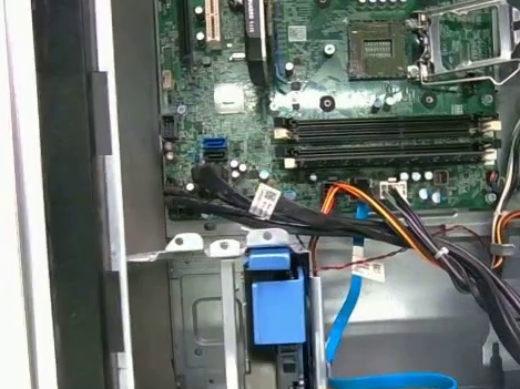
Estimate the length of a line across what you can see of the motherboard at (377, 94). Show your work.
Actual span ~ 24.6 cm
Endpoints: (160, 94), (496, 94)
Apparent span = 496 - 160 = 336 px
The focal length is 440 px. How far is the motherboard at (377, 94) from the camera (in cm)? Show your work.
Distance from the camera = focal length * actual span / apparent span = 440 * 24.6 / 336 = 32.2 cm
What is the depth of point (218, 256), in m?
0.18
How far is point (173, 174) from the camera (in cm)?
31.6
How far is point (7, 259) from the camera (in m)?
0.34
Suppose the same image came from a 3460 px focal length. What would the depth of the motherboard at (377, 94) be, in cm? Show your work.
Distance from the camera = focal length * actual span / apparent span = 3460 * 24.6 / 336 = 253.3 cm
